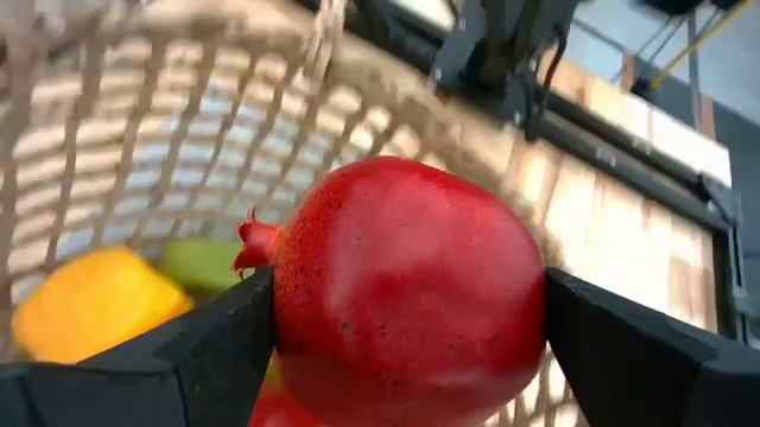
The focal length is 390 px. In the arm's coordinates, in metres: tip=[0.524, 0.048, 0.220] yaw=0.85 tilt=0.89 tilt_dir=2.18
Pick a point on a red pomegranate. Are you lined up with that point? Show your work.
Red pomegranate: pixel (409, 291)
Going straight down, the gripper lands at: (416, 281)
Gap right in the picture ≈ -0.011 m
Gap up in the picture ≈ -0.009 m
Picture right, in the arm's axes = (cos(yaw), sin(yaw)) = (cos(0.85), sin(0.85)) = (0.660, 0.751)
Picture up, in the arm's axes = (-sin(yaw), cos(yaw)) = (-0.751, 0.660)
Move = gap right * picture right + gap up * picture up = -0.011 * (0.660, 0.751) + (-0.009) * (-0.751, 0.660) = (-0.001, -0.014) m
New position = tip + move = (0.524, 0.048) + (-0.001, -0.014) = (0.523, 0.034) m
Length of the move = sqrt((-0.001)^2 + (-0.014)^2) = 0.014 m
Lined up (within 0.02 m)? 0.014 < 0.02, so yes
